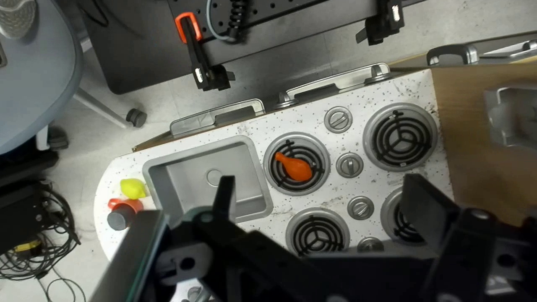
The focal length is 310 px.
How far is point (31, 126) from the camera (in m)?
0.777
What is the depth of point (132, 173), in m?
0.665
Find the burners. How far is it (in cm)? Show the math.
Location: (400, 136)
Opposite edges: (364, 150), (435, 123)
Size in the image = sqrt((435 - 364)**2 + (150 - 123)**2) = 76 px
Physical size ~ 13.7 cm
Distance = focal length * physical size / size in the image = 310 * 13.7 / 76 = 55.9 cm
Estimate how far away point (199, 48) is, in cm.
43.3
